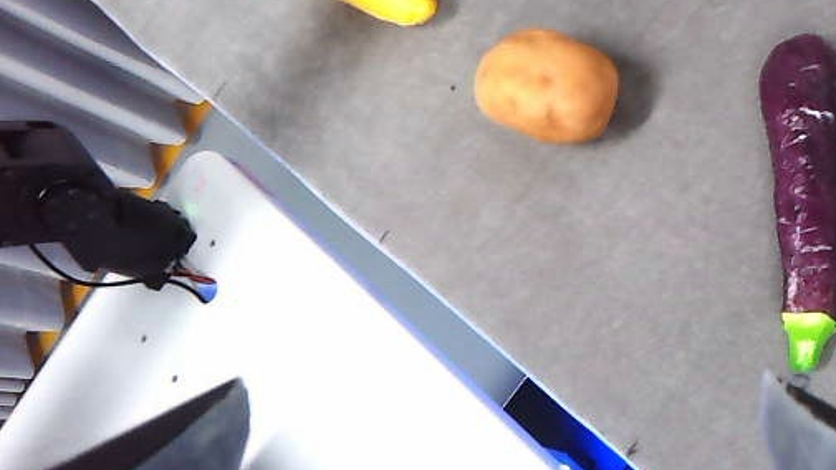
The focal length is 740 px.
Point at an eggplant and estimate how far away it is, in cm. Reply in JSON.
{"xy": [810, 181], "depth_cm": 36.1}
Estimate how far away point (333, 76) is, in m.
0.56
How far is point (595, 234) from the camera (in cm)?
44.3
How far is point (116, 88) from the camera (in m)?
1.57
